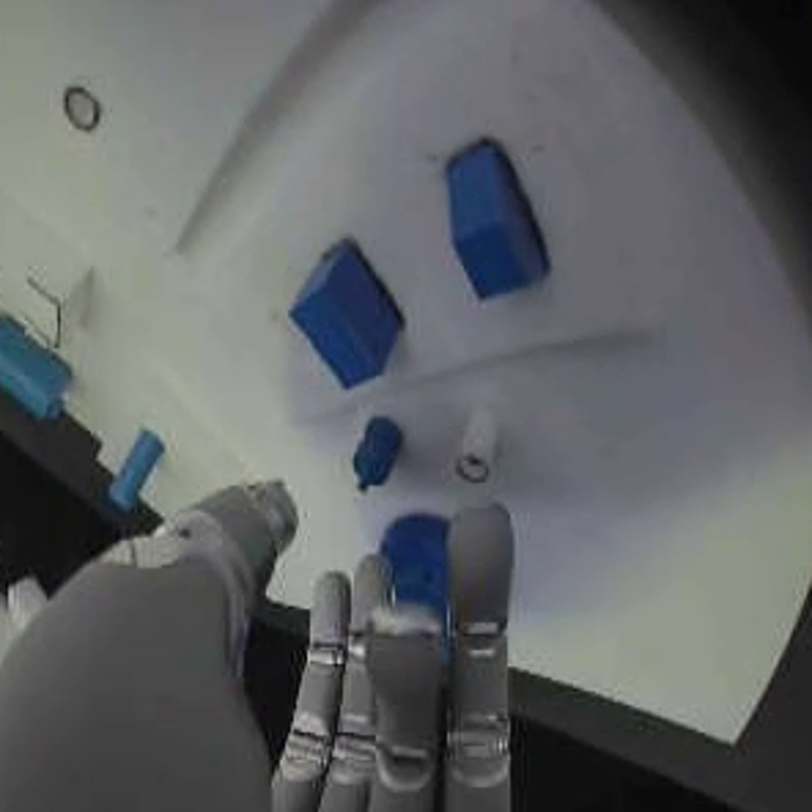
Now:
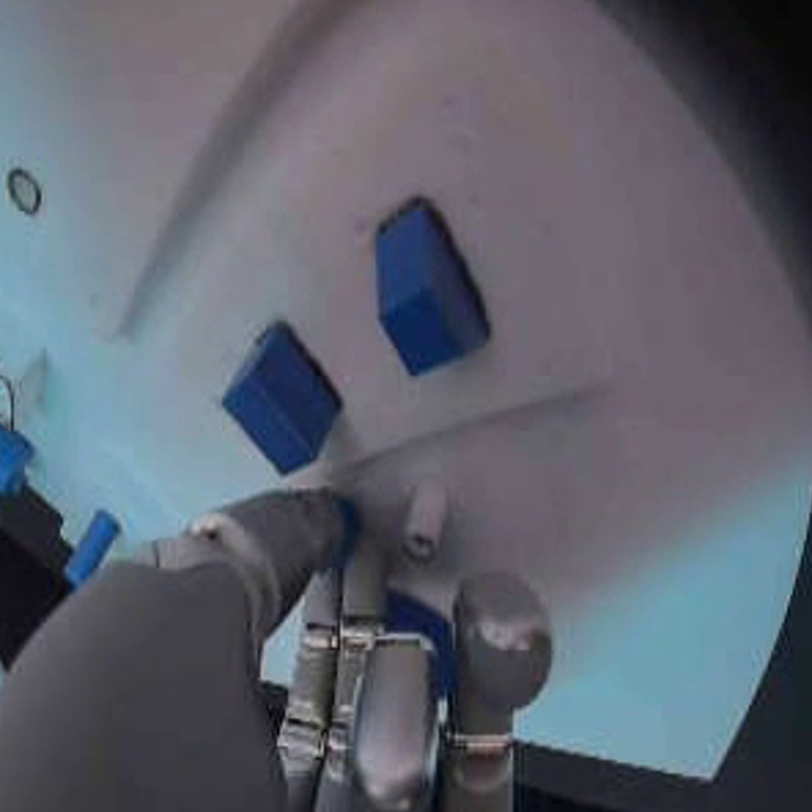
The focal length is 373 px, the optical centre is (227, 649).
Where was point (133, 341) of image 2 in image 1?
[190, 258]
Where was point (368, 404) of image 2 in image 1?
[431, 325]
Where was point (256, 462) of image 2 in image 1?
[319, 376]
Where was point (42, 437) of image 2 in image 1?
[85, 360]
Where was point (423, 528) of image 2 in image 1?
[478, 449]
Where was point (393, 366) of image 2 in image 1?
[462, 288]
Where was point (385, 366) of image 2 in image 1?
[452, 288]
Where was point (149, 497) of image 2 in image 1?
[197, 415]
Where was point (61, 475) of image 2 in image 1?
[104, 398]
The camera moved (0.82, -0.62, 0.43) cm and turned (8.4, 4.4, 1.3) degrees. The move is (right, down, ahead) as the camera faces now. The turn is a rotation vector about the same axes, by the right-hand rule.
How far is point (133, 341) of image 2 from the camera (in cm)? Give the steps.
Same point in image 1: (190, 258)
Lens distortion: too large to triangulate
Depth ≈ 9.7 cm
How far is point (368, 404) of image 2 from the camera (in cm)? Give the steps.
Same point in image 1: (431, 325)
Lens distortion: too large to triangulate
Depth ≈ 7.1 cm
